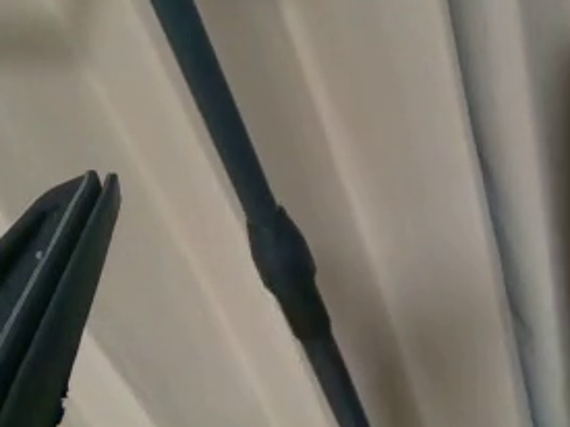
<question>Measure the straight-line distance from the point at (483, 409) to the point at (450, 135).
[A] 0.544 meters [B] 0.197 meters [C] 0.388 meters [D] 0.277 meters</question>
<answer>C</answer>
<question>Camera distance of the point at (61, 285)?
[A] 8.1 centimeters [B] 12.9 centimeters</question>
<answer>B</answer>
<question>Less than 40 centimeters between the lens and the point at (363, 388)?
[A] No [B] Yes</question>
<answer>A</answer>
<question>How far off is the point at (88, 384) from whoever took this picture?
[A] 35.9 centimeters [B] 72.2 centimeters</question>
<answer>B</answer>
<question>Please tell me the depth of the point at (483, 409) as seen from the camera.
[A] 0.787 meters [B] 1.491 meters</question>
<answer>A</answer>
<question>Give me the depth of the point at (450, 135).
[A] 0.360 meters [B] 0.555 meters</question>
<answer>B</answer>
